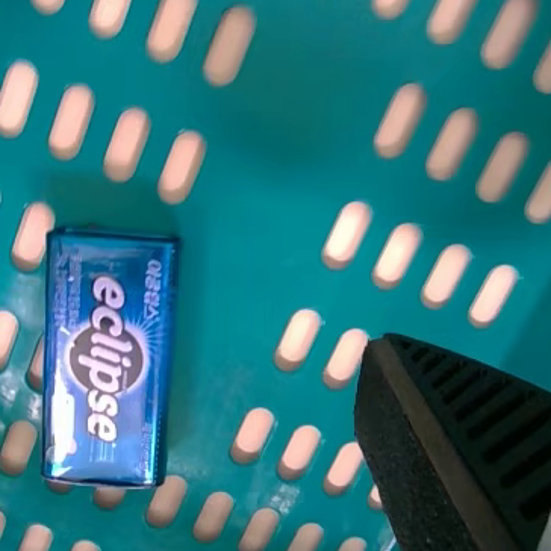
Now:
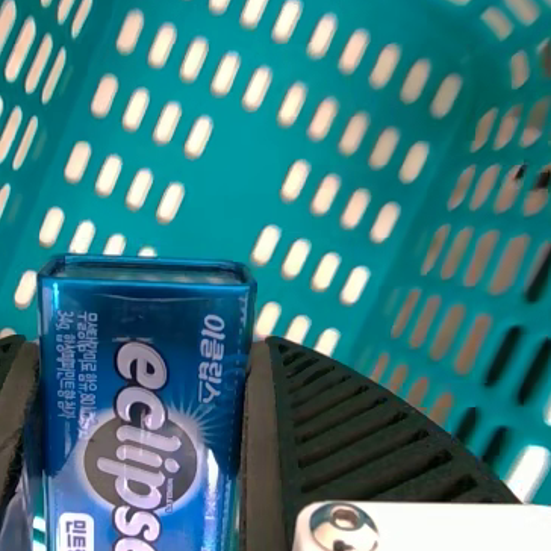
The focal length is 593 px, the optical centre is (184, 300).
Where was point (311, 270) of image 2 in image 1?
[421, 274]
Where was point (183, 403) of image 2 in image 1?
moved
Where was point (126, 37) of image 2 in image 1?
out of view
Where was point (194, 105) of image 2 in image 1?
out of view
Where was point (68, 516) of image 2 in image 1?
moved
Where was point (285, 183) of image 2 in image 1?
[381, 129]
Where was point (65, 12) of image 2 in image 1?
out of view
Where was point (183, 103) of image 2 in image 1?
out of view
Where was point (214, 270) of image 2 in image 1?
moved
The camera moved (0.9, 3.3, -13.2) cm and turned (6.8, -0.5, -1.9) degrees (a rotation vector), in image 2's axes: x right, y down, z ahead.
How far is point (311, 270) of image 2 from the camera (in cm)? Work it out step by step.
Same point in image 1: (421, 274)
Lens distortion: small
Without the rotation = (421, 274) rotated by (-6.8, 0.5, 1.9) degrees = (427, 353)
Shift in x = 427 - 311 = 116 px
Pixels from centre = 427 - 184 = 243 px
Depth = (focal length * move right - pixels from centre * move ahead) / shift = (593 * 0.9 - 243 * (-13.2)) / 116 = (533.7 - (-3207.6)) / 116 = 3741.3 / 116 = 32.3 cm
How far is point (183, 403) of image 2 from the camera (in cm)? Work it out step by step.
Same point in image 1: it moved, so can't triangulate
Depth by eye ≈ 11.1 cm
